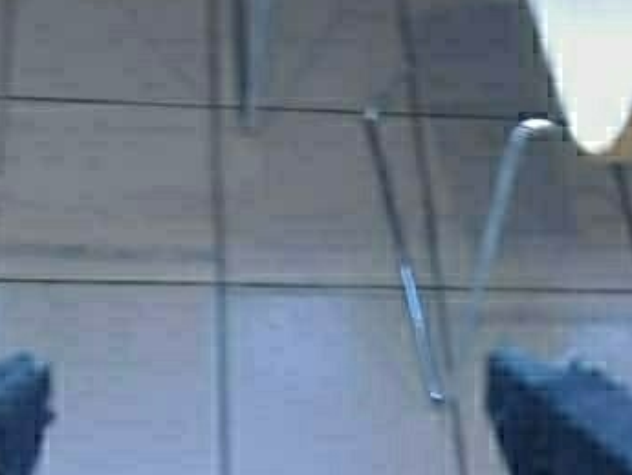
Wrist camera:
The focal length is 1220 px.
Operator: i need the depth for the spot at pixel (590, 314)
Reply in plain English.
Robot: Roughly 1.5 metres.
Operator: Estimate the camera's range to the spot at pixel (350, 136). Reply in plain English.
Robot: That's 1.6 metres.
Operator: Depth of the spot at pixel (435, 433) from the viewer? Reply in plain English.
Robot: I'd say 1.4 metres.
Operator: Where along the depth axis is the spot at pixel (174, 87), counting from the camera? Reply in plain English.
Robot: Close to 1.6 metres.
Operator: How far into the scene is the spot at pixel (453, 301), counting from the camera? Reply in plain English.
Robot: That's 1.5 metres.
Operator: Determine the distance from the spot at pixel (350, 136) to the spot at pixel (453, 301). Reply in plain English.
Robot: Somewhere around 0.3 metres.
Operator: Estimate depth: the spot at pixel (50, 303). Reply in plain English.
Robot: 1.4 metres from the camera.
